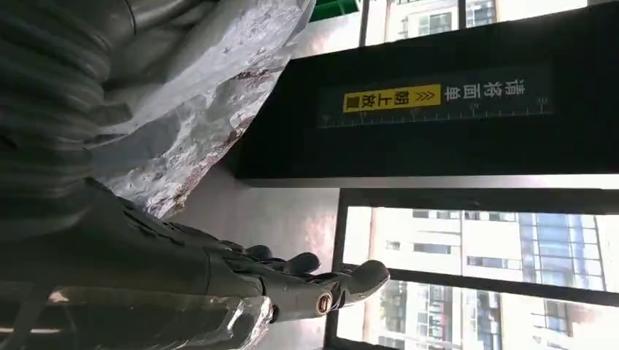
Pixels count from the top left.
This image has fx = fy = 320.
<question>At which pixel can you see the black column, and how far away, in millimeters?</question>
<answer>x=438, y=124, 283 mm</answer>
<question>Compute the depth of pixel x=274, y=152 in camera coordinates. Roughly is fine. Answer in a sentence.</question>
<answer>The depth is 346 mm.</answer>
